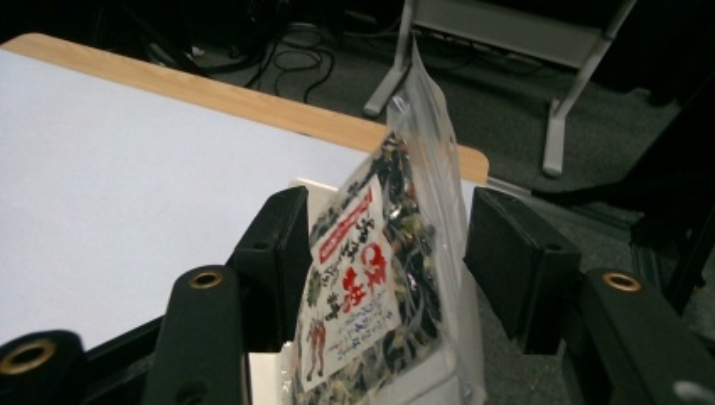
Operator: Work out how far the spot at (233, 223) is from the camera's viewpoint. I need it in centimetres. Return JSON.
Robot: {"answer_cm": 38.5}
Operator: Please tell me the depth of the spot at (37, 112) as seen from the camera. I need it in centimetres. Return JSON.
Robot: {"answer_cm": 47.0}
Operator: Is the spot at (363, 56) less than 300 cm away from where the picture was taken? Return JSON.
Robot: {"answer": true}
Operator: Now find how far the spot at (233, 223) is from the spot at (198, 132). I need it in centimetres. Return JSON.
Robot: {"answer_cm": 15.5}
